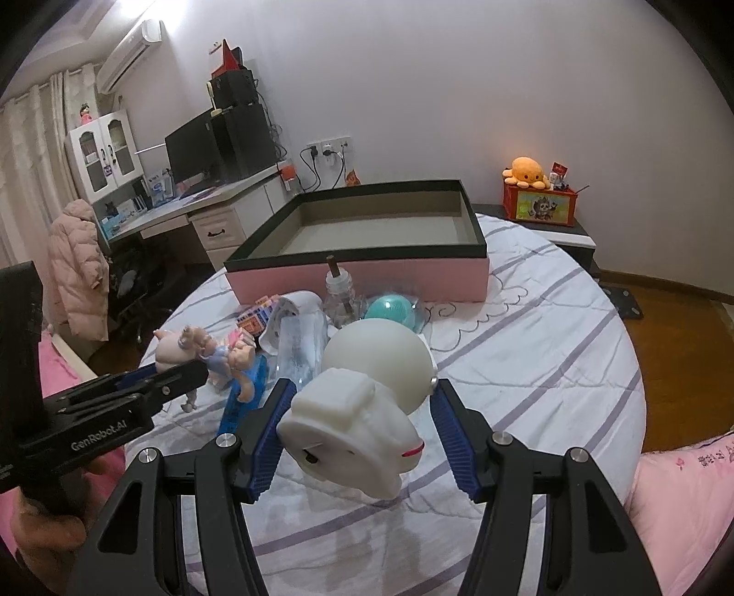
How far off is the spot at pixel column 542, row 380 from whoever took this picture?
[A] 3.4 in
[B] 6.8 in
B
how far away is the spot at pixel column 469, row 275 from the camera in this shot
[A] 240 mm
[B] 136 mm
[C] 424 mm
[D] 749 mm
A
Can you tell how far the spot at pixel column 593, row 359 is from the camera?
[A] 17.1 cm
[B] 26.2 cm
A
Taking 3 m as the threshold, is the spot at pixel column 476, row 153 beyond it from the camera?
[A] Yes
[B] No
B
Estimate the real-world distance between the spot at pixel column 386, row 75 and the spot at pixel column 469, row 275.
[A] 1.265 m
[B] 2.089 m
A
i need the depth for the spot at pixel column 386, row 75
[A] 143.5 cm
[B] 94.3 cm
B
